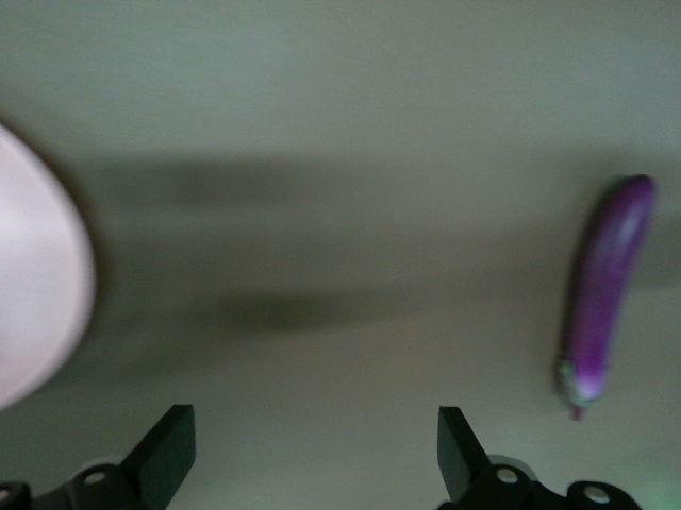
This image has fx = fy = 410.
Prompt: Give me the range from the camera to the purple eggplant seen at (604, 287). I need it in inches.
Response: 14.0 in

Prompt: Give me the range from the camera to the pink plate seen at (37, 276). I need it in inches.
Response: 9.5 in

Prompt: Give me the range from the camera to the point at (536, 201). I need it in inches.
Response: 13.4 in

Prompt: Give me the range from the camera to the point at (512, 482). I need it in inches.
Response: 4.0 in

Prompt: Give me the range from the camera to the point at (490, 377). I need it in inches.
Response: 15.4 in

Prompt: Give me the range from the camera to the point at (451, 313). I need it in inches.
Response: 13.9 in

